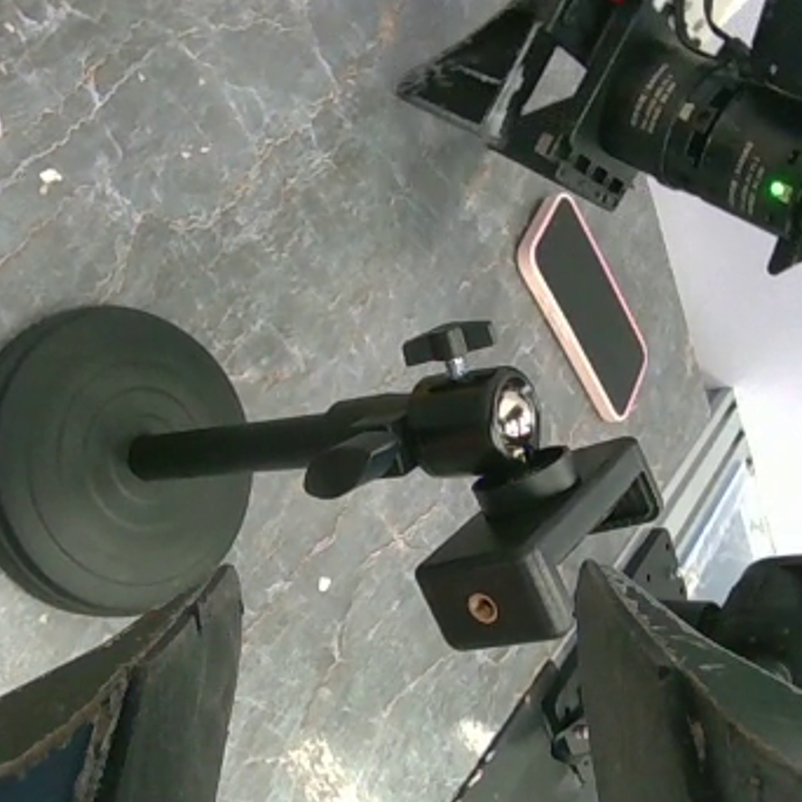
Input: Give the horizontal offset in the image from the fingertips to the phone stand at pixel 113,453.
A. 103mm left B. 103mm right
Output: A.
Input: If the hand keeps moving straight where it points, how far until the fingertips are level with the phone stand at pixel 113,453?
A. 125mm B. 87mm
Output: A.
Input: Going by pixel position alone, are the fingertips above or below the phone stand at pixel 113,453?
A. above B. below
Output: B.
